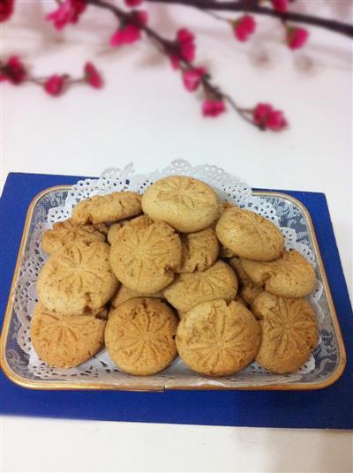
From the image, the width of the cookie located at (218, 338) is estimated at 54 millimetres.
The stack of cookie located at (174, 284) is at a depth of 443 millimetres.
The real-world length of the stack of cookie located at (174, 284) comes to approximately 178 millimetres.
